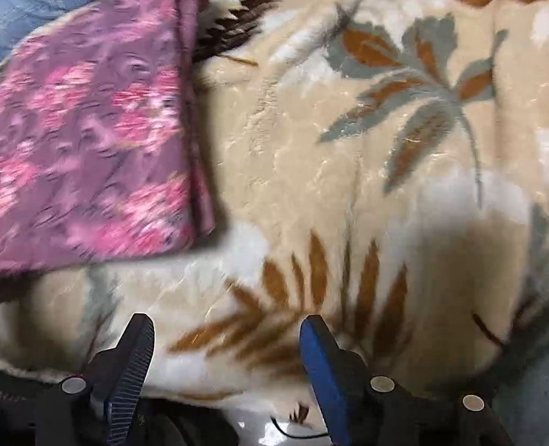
Input: ok so the spot at pixel x=414, y=240 and the spot at pixel x=211, y=155, which one is further away from the camera in this shot
Output: spot at pixel x=211, y=155
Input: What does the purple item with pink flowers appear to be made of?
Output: Woven or knitted fabric
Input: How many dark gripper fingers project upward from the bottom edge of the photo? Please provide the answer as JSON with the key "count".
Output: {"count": 2}
Input: how far the spot at pixel x=394, y=154 from the spot at pixel x=414, y=240
Give it in millimetres. Number only.
Output: 46
Input: What distance is there between the cloth located at x=88, y=141 and the spot at pixel x=221, y=258? Give it in millimetres. Number only.
Output: 112
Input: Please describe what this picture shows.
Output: The picture shows a folded purple item with a pink floral pattern lying on a beige surface with a brown and grey leaf print, with the dark fingers of a gripper visible at the bottom.
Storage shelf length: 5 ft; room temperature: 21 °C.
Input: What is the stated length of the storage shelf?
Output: The stated length of the storage shelf is 5 ft.
